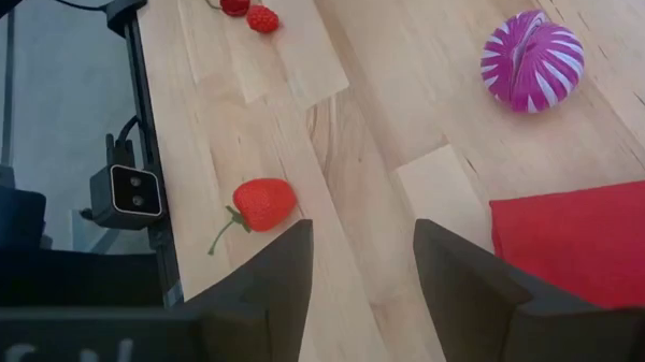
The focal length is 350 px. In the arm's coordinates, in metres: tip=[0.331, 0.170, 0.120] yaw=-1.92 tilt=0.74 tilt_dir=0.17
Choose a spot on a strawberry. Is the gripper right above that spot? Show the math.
Strawberry: at (266, 201)
Going straight down, the gripper lands at: (437, 249)
Error right in the picture ~ -0.111 m
Error up in the picture ~ 0.034 m
Picture right, in the arm's axes = (cos(yaw), sin(yaw)) = (cos(-1.92), sin(-1.92)) = (-0.342, -0.940)
Picture up, in the arm's axes = (-sin(yaw), cos(yaw)) = (0.940, -0.342)
Move = error right * picture right + error up * picture up = -0.111 * (-0.342, -0.940) + 0.034 * (0.940, -0.342) = (0.070, 0.093) m
New position = tip + move = (0.331, 0.170) + (0.070, 0.093) = (0.401, 0.263) m
Distance to move = sqrt(0.070**2 + 0.093**2) = 0.116 m
Lined up (within 0.02 m)? 0.116 >= 0.02, so no
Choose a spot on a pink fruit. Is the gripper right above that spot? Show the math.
Pink fruit: at (533, 55)
Going straight down, the gripper lands at: (437, 249)
Error right in the picture ~ 0.066 m
Error up in the picture ~ 0.101 m
Picture right, in the arm's axes = (cos(yaw), sin(yaw)) = (cos(-1.92), sin(-1.92)) = (-0.342, -0.940)
Picture up, in the arm's axes = (-sin(yaw), cos(yaw)) = (0.940, -0.342)
Move = error right * picture right + error up * picture up = 0.066 * (-0.342, -0.940) + 0.101 * (0.940, -0.342) = (0.072, -0.097) m
New position = tip + move = (0.331, 0.170) + (0.072, -0.097) = (0.403, 0.073) m
Distance to move = sqrt(0.072**2 + (-0.097)**2) = 0.121 m
Lined up (within 0.02 m)? 0.121 >= 0.02, so no
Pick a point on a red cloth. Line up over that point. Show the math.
Red cloth: at (592, 239)
Going straight down, the gripper lands at: (437, 249)
Error right in the picture ~ 0.081 m
Error up in the picture ~ 0.003 m
Picture right, in the arm's axes = (cos(yaw), sin(yaw)) = (cos(-1.92), sin(-1.92)) = (-0.342, -0.940)
Picture up, in the arm's axes = (-sin(yaw), cos(yaw)) = (0.940, -0.342)
Move = error right * picture right + error up * picture up = 0.081 * (-0.342, -0.940) + 0.003 * (0.940, -0.342) = (-0.025, -0.077) m
New position = tip + move = (0.331, 0.170) + (-0.025, -0.077) = (0.306, 0.093) m
Distance to move = sqrt((-0.025)**2 + (-0.077)**2) = 0.081 m
Lined up before the move (within 0.02 m)? 0.081 >= 0.02, so no
